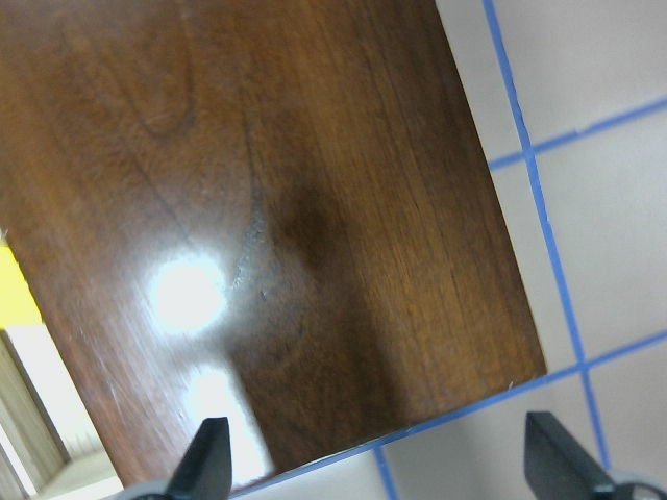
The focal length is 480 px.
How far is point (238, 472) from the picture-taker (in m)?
0.301

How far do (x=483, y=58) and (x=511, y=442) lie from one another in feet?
1.326

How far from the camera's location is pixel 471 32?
483 millimetres

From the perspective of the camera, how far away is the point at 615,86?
486 mm

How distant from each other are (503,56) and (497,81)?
2.5 centimetres

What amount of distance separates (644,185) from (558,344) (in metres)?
0.185

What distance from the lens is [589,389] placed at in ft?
1.691

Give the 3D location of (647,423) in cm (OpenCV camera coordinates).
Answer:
(33.5, 18.4, 51.7)

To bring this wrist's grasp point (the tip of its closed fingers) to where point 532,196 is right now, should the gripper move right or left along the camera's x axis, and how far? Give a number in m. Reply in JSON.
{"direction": "right", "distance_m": 0.189}

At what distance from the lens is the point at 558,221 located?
500 millimetres

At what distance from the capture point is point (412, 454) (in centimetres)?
52.6

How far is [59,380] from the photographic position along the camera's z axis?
1.700 feet

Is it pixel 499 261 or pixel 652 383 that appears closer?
pixel 499 261

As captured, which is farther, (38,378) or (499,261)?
(38,378)

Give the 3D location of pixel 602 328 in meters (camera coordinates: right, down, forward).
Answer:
(0.281, 0.081, 0.509)

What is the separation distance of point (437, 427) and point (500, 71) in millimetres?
378

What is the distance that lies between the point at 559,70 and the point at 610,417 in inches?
14.52

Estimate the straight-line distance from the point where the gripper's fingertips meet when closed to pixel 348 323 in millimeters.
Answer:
135

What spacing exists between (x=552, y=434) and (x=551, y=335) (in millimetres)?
421

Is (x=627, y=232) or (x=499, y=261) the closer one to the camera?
(x=499, y=261)

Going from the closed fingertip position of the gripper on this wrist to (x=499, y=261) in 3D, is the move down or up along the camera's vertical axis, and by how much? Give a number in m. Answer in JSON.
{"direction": "up", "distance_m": 0.051}

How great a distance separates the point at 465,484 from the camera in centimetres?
52.8

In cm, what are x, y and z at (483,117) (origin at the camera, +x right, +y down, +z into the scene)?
(14.9, -13.7, 49.1)

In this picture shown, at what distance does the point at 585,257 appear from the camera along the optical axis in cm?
50.3

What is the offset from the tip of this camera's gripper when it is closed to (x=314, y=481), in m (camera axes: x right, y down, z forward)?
(-0.037, 0.195, 0.371)
